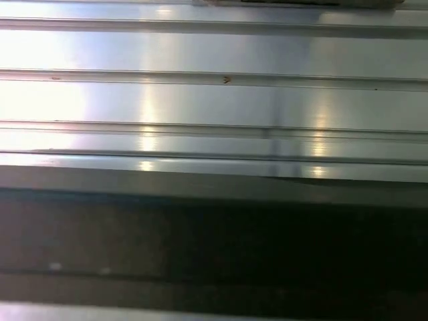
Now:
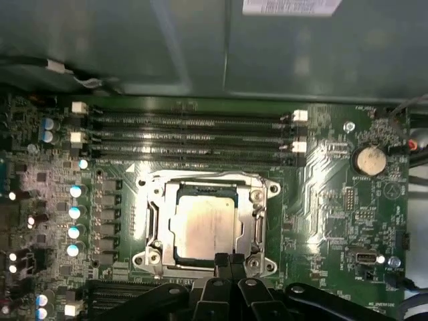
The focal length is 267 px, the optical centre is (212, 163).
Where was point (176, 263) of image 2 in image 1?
out of view
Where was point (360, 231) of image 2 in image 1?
out of view
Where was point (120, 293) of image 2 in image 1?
out of view
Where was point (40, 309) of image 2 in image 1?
out of view
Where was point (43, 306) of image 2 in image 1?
out of view
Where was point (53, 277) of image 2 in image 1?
out of view
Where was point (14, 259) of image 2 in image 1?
out of view
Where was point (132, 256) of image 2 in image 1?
out of view
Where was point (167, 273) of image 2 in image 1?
out of view
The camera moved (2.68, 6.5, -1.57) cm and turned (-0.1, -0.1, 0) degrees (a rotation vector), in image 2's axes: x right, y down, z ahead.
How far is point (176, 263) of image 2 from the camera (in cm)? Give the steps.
Match in image 1: out of view, so can't triangulate
Depth by eye ≈ 18.5 cm
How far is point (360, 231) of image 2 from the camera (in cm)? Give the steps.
Match in image 1: out of view, so can't triangulate
Depth by eye ≈ 18.8 cm
